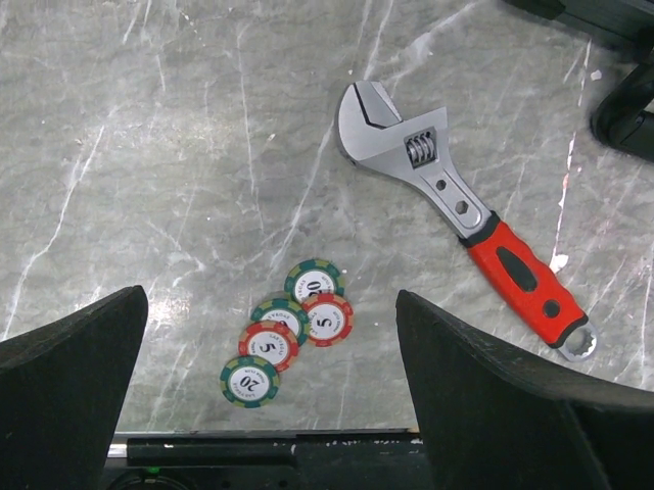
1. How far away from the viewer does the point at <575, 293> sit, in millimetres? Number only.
333
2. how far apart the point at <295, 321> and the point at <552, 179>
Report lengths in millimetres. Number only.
198
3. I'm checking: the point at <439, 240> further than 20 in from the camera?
no
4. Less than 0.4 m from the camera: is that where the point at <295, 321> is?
yes
